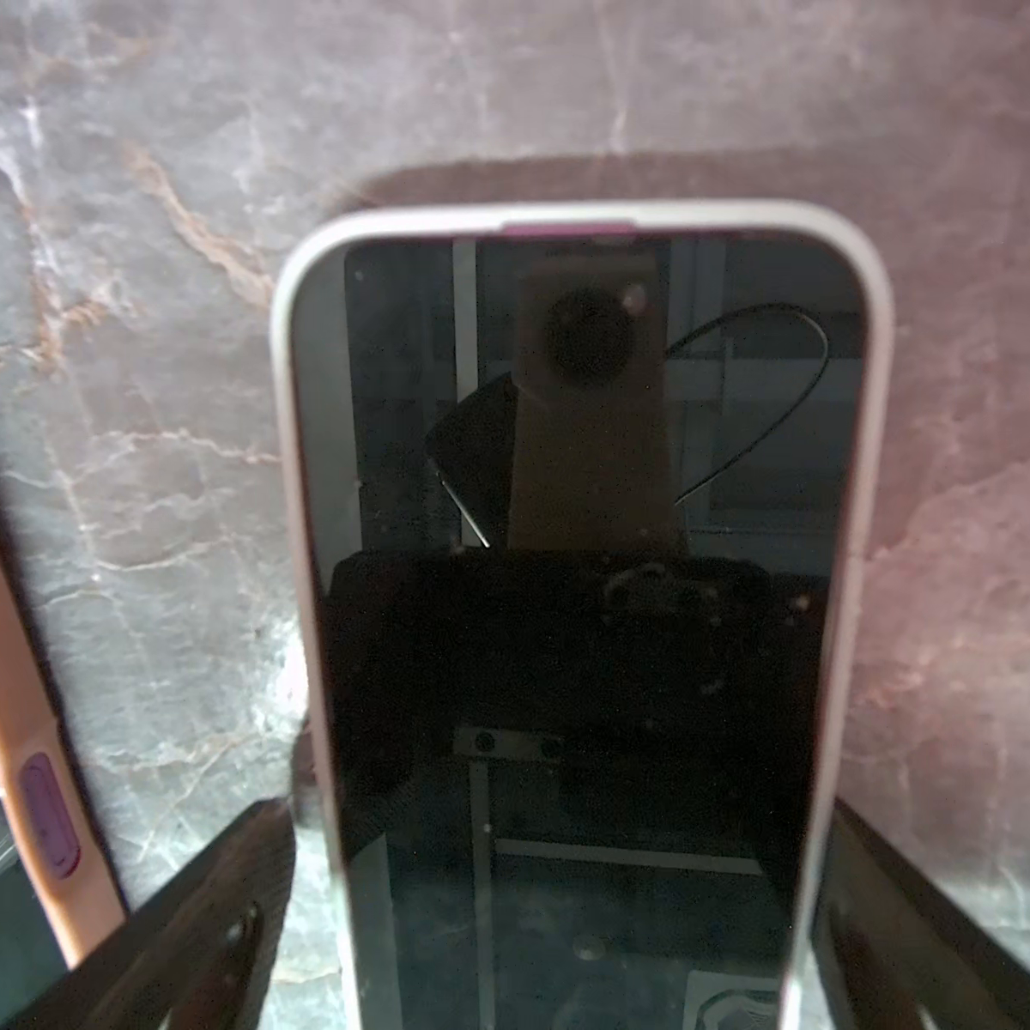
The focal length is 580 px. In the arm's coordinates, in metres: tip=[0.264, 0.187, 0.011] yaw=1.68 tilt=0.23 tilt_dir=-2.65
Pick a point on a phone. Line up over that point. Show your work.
Phone: at (582, 395)
Where the gripper would land: (538, 836)
Error right in the picture ≈ 0.005 m
Error up in the picture ≈ 0.067 m
Picture right, in the arm's axes = (cos(yaw), sin(yaw)) = (cos(1.68), sin(1.68)) = (-0.109, 0.994)
Picture up, in the arm's axes = (-sin(yaw), cos(yaw)) = (-0.994, -0.109)
Move = error right × picture right + error up × picture up = 0.005 × (-0.109, 0.994) + 0.067 × (-0.994, -0.109) = (-0.067, -0.002) m
Goal = tip + move = (0.264, 0.187) + (-0.067, -0.002) = (0.197, 0.185) m
Distance to move = √((-0.067)² + (-0.002)²) = 0.067 m
Lined up to begin with (within 0.02 m)? 0.067 ≥ 0.02, so no
